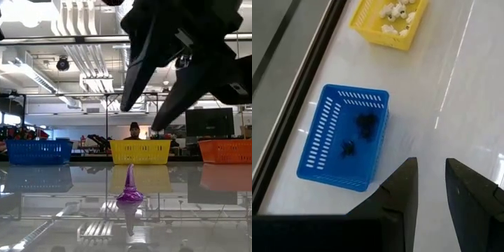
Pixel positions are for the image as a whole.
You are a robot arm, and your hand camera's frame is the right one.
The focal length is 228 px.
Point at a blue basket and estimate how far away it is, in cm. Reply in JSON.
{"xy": [345, 136], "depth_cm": 39.6}
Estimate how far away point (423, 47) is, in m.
0.425
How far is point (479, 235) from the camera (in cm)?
6.5
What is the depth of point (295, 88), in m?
0.429
